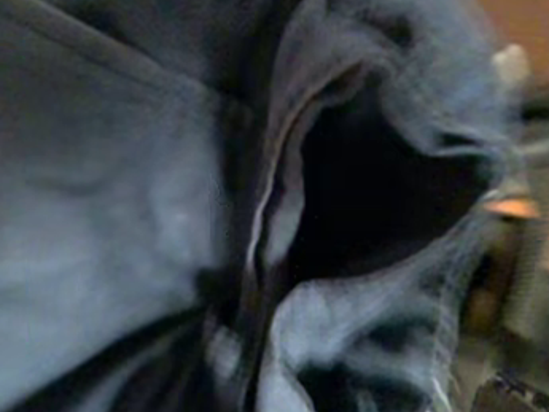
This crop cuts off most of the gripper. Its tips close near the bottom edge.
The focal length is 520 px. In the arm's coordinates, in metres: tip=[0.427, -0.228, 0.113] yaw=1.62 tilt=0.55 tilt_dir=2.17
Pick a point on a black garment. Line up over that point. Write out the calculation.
Black garment: pixel (113, 156)
Spot straight below the gripper: (86, 257)
Offset right in the image ≈ 0.011 m
Offset up in the image ≈ 0.039 m
Image right, in the arm's axes = (cos(yaw), sin(yaw)) = (cos(1.62), sin(1.62)) = (-0.049, 0.999)
Image up, in the arm's axes = (-sin(yaw), cos(yaw)) = (-0.999, -0.049)
Move = offset right · image right + offset up · image up = 0.011 · (-0.049, 0.999) + 0.039 · (-0.999, -0.049) = (-0.040, 0.009) m
Target = tip + move = (0.427, -0.228) + (-0.040, 0.009) = (0.387, -0.219) m
Length of the move = √((-0.040)² + 0.009²) = 0.041 m
Lined up before moving (within 0.02 m)? 0.041 ≥ 0.02, so no
